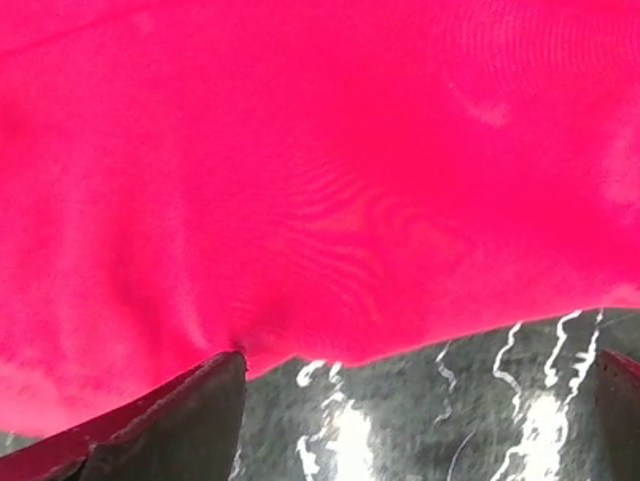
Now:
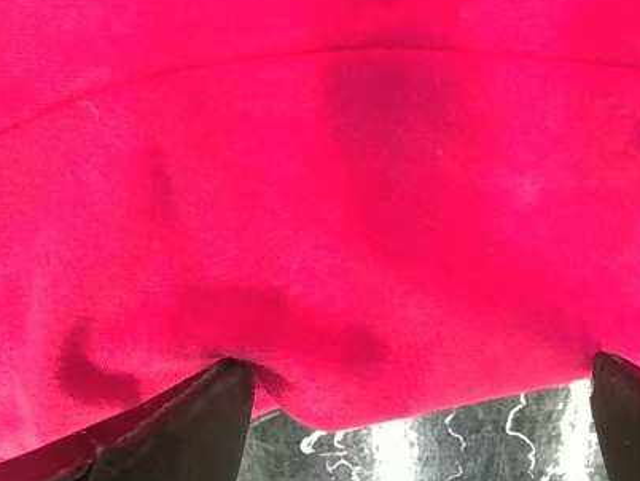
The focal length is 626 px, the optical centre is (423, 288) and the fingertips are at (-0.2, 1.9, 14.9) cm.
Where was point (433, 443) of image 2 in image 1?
[425, 380]
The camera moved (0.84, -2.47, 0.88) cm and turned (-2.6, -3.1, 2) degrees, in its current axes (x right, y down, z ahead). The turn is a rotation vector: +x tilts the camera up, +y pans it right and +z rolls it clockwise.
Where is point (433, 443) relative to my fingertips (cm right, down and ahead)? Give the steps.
Match in image 1: (425, 380)
Lens distortion: small
With the camera's turn undone = (425, 380) rotated by (2.6, 3.1, -2) degrees = (462, 351)
Shift in y = 351 - 443 = -92 px
Pixels from centre = 351 - 288 = 63 px
Depth = (focal length * move down - pixels from centre * move ahead) / shift = (626 * (-2.47) - 63 * 0.88) / (-92) = (-1546.22 - 55.44) / (-92) = -1601.66 / (-92) = 17.4 cm
Right of the camera = (x - centre x) * depth / focal length = (433 - 423) * 17.4 / 626 = 0.3 cm
Down from the camera = (y - centre y) * depth / focal length = (443 - 288) * 17.4 / 626 = 4.3 cm
Offset = (right, down, depth) - fingertips = (0.3, 4.3, 17.4) - (-0.2, 1.9, 14.9) = (0.5, 2.4, 2.5) cm
Is that point where the fingertips would close? no
